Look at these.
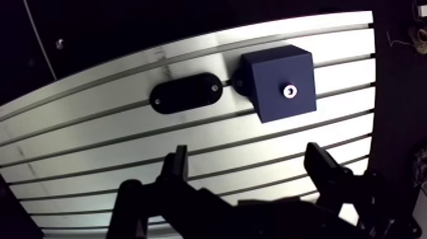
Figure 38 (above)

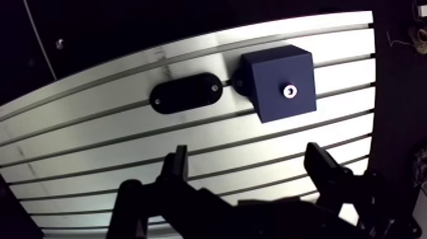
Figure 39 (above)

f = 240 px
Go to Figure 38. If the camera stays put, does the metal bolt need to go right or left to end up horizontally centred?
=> Right
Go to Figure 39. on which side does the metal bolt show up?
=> Left
